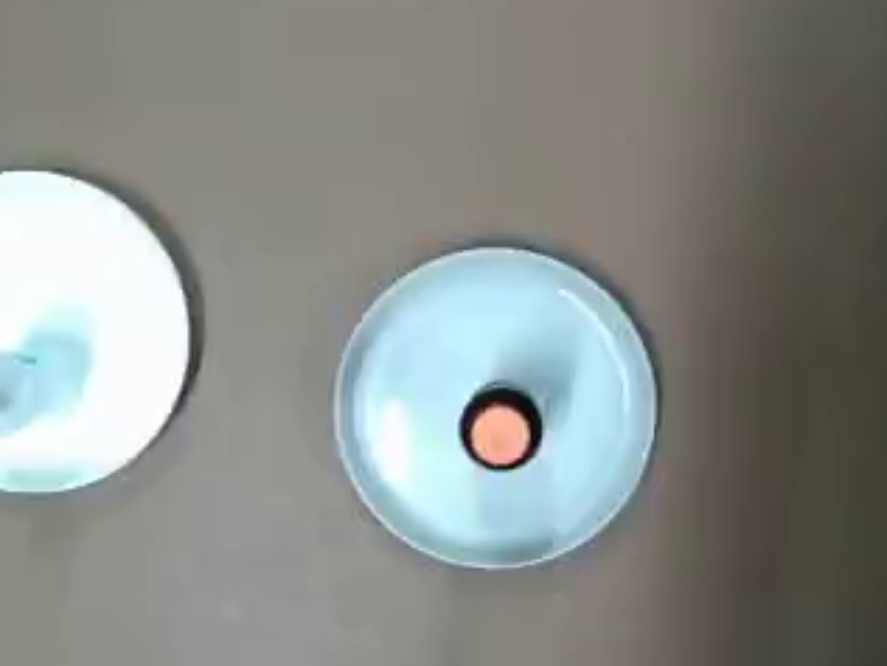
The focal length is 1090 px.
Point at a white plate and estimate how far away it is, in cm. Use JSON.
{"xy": [119, 288], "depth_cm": 62.6}
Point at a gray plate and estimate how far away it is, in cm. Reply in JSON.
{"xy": [565, 512], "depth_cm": 64.2}
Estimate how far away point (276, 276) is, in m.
0.639
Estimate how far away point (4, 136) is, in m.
0.632
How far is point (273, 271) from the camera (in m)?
0.639
